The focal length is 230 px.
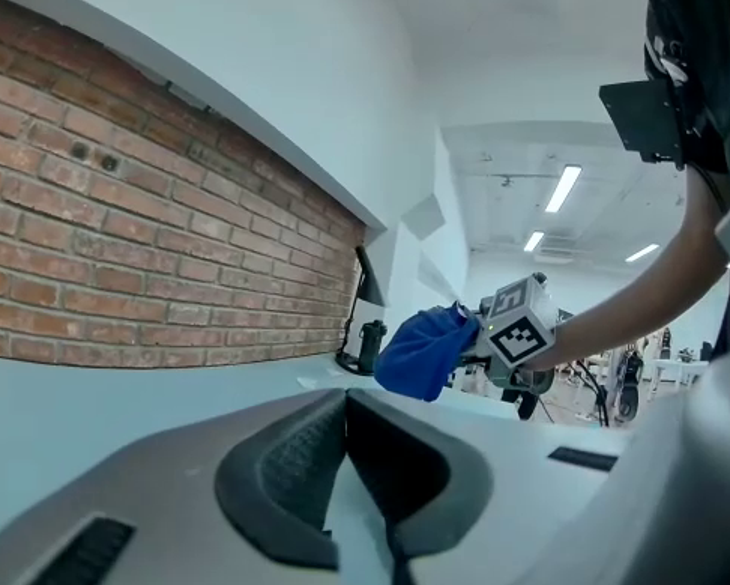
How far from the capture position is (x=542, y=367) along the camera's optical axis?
267 mm

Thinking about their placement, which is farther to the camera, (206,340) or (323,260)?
(323,260)

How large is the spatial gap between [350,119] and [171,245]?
29.51 inches

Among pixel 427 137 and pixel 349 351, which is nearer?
pixel 349 351

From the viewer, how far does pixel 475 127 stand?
1189 mm

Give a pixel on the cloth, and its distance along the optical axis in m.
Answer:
(422, 349), 0.313 m

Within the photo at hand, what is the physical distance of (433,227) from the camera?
4.705 ft

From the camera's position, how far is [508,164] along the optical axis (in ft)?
9.930

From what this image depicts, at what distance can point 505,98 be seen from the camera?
1.069 m

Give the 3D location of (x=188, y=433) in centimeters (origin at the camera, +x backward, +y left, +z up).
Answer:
(-5.6, 5.7, -4.8)

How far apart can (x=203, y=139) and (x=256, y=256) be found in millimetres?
365

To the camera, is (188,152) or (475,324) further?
(188,152)

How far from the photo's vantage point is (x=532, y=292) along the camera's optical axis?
0.237 metres

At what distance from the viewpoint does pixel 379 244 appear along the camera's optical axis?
1186mm

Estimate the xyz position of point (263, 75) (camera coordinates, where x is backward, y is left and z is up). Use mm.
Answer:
(-385, 241, 534)

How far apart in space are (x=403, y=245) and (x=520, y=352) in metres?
1.063

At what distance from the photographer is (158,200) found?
37.0cm

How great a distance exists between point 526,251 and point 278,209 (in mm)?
6829
